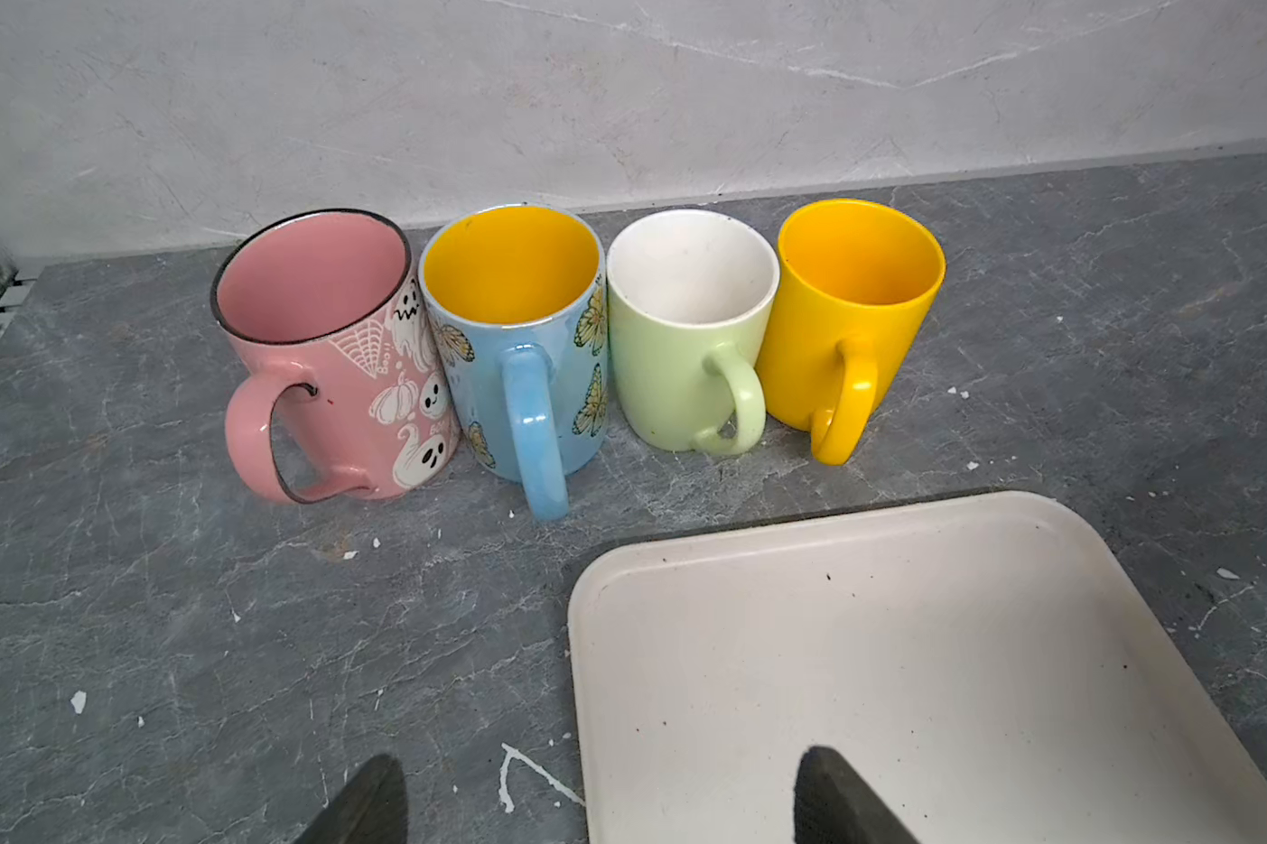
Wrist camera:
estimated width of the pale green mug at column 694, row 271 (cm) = 7
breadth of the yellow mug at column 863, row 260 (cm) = 7
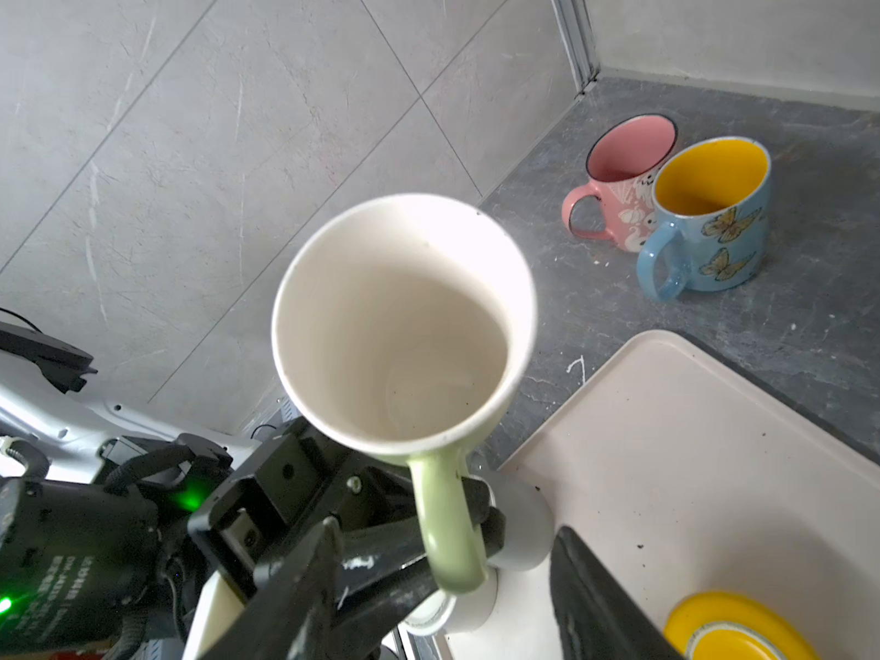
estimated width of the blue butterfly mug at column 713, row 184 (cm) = 10
